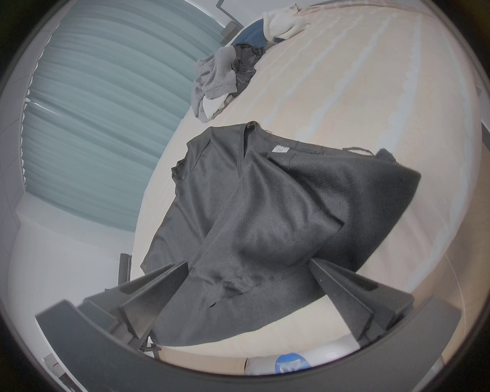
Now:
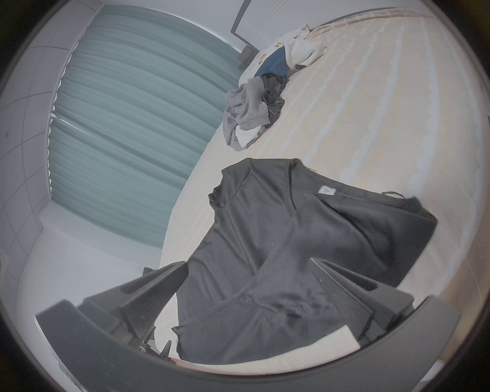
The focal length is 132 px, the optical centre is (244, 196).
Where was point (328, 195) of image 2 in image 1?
[278, 153]
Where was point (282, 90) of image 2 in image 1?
[257, 62]
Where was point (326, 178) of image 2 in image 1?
[281, 138]
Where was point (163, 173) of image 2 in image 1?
[135, 152]
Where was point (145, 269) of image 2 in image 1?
[122, 255]
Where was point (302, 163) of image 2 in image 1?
[259, 126]
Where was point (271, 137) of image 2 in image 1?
[236, 105]
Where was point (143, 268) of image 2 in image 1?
[120, 255]
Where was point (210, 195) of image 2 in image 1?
[173, 169]
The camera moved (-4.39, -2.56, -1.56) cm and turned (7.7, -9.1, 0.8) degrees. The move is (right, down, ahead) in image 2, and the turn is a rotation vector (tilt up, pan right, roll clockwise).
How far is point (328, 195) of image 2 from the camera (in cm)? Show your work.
In image 1: (278, 153)
Lens distortion: too large to triangulate
Depth by eye ≈ 14.0 cm
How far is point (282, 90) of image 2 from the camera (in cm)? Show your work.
In image 1: (257, 62)
Lens distortion: too large to triangulate
Depth by eye ≈ 37.6 cm
